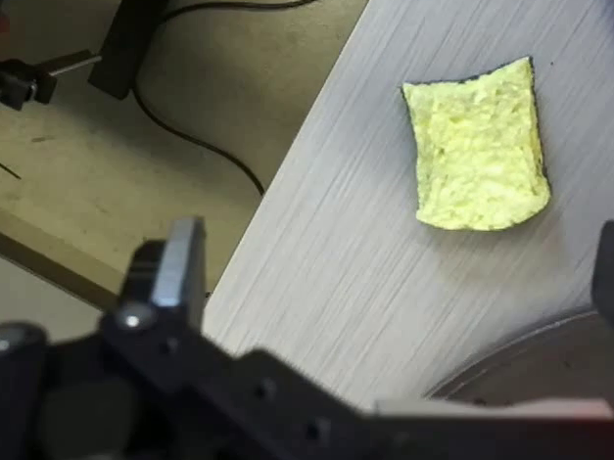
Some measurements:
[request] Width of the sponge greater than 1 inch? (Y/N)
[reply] Y
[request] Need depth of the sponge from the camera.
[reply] ~11.7 inches
